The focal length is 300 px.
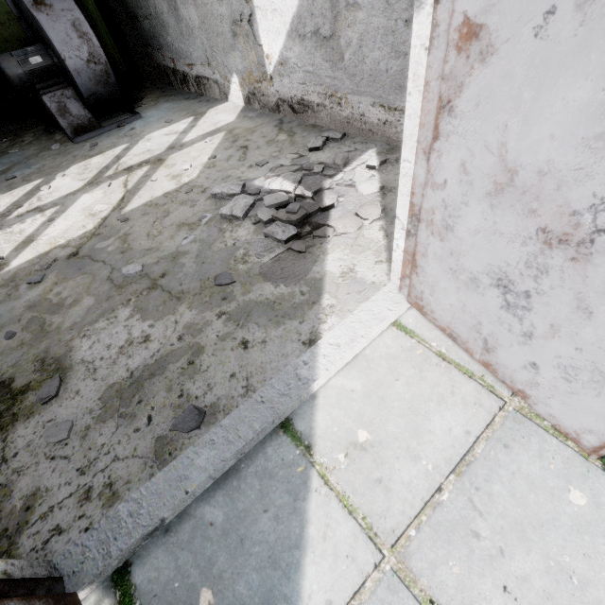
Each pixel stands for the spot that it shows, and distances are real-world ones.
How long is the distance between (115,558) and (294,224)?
2.54 m

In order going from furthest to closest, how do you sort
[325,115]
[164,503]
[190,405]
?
[325,115], [190,405], [164,503]

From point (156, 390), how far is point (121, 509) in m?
0.63

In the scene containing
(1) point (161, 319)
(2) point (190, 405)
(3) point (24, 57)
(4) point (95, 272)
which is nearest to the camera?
(2) point (190, 405)

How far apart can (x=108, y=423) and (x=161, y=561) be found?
2.66 feet

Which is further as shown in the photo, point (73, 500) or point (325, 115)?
point (325, 115)

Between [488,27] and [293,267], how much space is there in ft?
5.79

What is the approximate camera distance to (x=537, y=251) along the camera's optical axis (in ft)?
3.69

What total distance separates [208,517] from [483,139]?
2062 millimetres

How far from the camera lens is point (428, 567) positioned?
1.28m

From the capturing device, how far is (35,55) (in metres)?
5.11

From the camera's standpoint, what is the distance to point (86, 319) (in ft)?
8.08

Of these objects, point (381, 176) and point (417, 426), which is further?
point (381, 176)

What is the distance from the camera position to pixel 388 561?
51.6 inches

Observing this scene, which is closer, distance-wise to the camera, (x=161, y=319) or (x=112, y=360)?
(x=112, y=360)

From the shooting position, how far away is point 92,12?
5.86m

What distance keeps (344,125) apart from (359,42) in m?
0.91

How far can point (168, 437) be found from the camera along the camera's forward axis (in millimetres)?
1718

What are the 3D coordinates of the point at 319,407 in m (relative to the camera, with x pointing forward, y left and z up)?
(1.79, -0.10, -0.63)

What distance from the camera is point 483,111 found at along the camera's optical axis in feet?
3.45

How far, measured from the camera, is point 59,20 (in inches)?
188

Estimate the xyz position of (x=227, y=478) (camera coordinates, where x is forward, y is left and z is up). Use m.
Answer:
(1.62, 0.40, -0.95)

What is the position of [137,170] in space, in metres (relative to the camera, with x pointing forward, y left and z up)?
(4.36, 2.38, 1.90)
